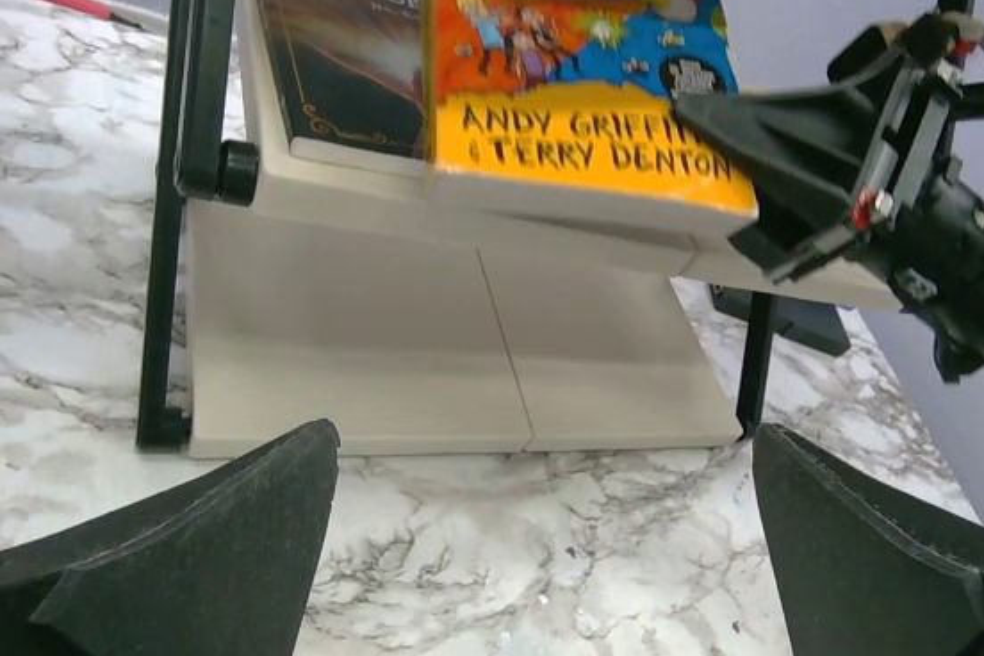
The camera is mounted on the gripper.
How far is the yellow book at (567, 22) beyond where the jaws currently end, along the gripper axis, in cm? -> About 20.7 centimetres.
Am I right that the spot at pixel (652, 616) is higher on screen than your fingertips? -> No.
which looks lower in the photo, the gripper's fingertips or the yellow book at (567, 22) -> The gripper's fingertips.
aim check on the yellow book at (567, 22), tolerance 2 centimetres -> Yes
